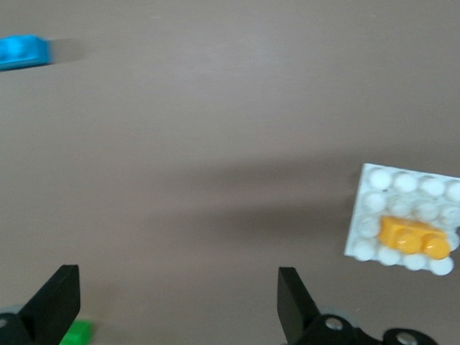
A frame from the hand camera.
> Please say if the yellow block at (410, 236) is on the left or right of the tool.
Right.
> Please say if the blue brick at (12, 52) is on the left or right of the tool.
Left.
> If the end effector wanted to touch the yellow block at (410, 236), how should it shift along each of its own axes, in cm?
Right by 25.4 centimeters, then down by 6.2 centimeters, then forward by 22.2 centimeters.
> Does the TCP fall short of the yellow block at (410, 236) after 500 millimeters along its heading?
Nope.
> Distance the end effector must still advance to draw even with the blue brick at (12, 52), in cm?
~27.9 centimeters.
